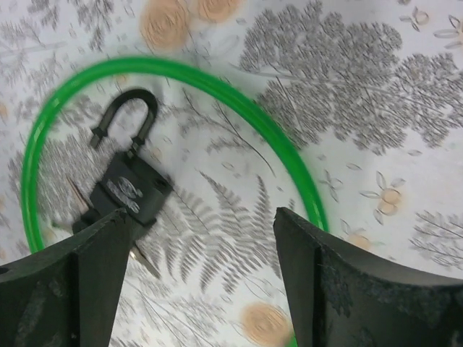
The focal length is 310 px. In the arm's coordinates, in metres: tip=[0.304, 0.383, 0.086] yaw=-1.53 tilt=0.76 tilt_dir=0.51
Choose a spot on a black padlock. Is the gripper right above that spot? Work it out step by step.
Black padlock: at (134, 188)
Going straight down, the gripper lands at: (248, 180)
Error right in the picture: about -0.078 m
Error up in the picture: about -0.007 m
Picture right, in the arm's axes = (cos(yaw), sin(yaw)) = (cos(-1.53), sin(-1.53)) = (0.041, -0.999)
Picture up, in the arm's axes = (-sin(yaw), cos(yaw)) = (0.999, 0.041)
Move = error right * picture right + error up * picture up = -0.078 * (0.041, -0.999) + (-0.007) * (0.999, 0.041) = (-0.010, 0.078) m
Goal = tip + move = (0.304, 0.383) + (-0.010, 0.078) = (0.294, 0.461) m
Length of the move = sqrt((-0.010)^2 + 0.078^2) = 0.079 m
Lined up (within 0.02 m)? 0.079 >= 0.02, so no
